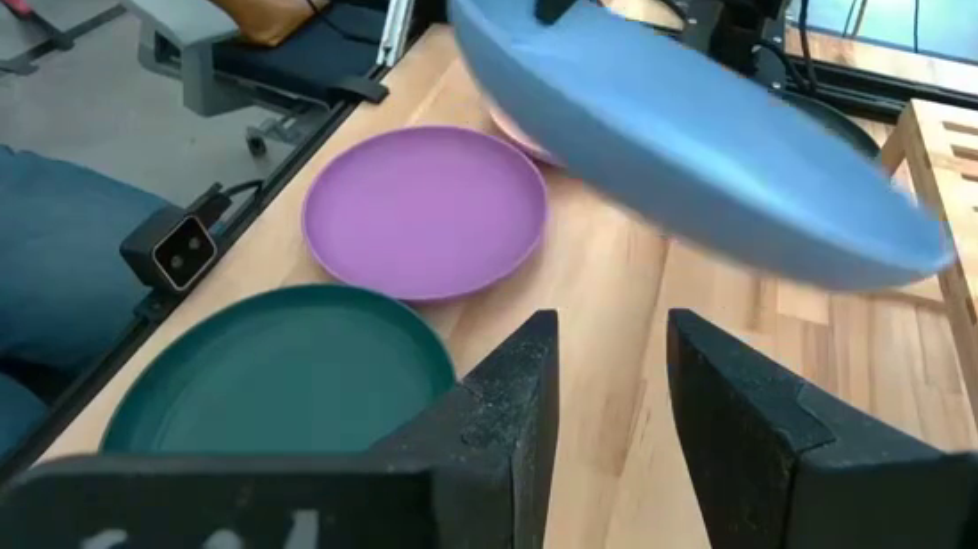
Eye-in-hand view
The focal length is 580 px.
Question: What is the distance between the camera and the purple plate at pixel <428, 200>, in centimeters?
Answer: 50.3 centimeters.

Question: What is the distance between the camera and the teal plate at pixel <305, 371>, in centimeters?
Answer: 38.1 centimeters.

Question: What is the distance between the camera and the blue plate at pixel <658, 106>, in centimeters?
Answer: 26.8 centimeters.

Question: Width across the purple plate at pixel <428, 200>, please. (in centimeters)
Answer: 19.7 centimeters.

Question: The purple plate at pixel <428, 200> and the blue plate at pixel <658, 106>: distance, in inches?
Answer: 11.3 inches.

